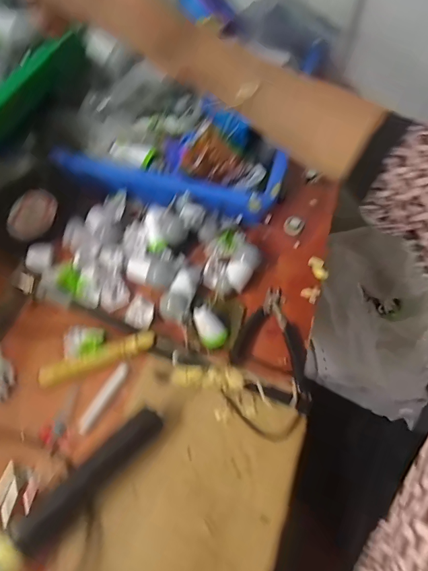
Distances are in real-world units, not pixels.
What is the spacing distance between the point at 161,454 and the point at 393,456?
1.099ft

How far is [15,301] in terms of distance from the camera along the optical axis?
49.4cm

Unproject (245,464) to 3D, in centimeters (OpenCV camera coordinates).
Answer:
(3.2, 18.4, 41.1)

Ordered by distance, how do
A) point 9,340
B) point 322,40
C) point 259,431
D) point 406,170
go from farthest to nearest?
1. point 322,40
2. point 9,340
3. point 259,431
4. point 406,170

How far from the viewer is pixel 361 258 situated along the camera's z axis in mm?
810

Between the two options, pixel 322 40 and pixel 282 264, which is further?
pixel 322 40

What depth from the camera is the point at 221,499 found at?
397 millimetres

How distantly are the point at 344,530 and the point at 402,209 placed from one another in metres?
0.744

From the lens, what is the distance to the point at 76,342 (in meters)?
0.472

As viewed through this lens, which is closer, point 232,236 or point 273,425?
point 273,425

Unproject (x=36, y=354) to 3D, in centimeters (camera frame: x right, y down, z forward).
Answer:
(-20.9, 8.1, 47.0)

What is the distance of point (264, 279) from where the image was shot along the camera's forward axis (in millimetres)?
521

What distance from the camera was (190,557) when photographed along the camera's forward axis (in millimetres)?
376

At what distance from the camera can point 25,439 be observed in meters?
0.438

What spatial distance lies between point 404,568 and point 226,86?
36.2 centimetres

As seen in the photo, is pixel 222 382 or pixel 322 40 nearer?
pixel 222 382

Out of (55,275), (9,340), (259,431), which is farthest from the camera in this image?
(55,275)

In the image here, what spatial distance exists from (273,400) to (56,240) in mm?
378

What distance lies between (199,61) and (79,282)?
31.4 centimetres

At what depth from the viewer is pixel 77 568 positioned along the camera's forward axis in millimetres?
375

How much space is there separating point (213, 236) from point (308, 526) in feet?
2.249

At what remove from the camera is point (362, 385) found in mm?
722

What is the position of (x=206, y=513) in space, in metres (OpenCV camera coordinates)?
(-0.008, 0.223, 0.392)
